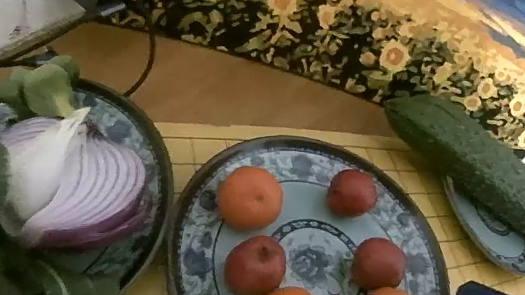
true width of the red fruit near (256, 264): 3 centimeters.
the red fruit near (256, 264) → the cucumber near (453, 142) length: 19 centimeters.
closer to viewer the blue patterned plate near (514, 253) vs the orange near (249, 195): The orange.
